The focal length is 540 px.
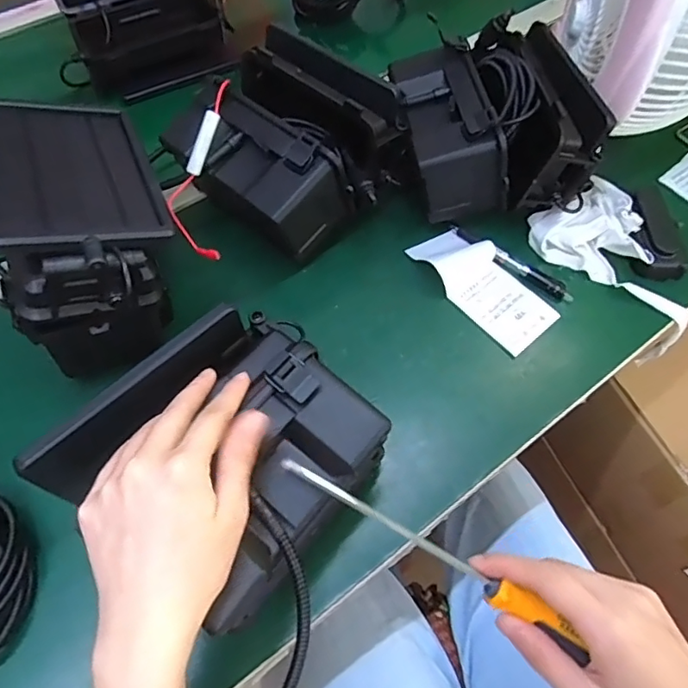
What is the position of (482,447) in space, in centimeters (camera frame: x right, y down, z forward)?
(11.4, 8.4, 45.6)

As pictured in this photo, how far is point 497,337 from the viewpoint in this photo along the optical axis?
1.651 feet

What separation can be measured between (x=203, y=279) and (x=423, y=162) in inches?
9.60

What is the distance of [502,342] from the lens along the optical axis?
0.50m

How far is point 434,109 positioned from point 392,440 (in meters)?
0.31

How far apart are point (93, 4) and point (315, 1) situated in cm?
30.0

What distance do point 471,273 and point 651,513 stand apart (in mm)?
442

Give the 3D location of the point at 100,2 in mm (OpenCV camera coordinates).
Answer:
(-304, -427, 656)

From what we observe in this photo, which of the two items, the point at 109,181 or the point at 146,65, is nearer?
the point at 109,181

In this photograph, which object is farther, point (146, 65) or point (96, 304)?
point (146, 65)

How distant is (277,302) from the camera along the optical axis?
52.7 cm

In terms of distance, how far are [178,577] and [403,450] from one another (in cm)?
22.4

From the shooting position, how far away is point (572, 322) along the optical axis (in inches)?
20.04

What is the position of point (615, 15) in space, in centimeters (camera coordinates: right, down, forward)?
(24.9, -30.2, 48.0)

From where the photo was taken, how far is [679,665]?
0.30 m

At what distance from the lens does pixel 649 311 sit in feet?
1.68

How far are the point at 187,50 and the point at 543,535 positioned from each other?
0.70 metres

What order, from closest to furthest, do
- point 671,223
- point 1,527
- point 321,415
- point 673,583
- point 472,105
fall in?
point 321,415 → point 1,527 → point 472,105 → point 671,223 → point 673,583

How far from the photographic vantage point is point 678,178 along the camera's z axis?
1.930ft

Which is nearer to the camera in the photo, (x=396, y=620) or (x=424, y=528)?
(x=424, y=528)

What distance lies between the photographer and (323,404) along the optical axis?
367 millimetres

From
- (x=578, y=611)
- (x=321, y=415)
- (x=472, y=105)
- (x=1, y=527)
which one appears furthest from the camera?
(x=472, y=105)

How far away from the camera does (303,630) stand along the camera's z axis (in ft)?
1.10
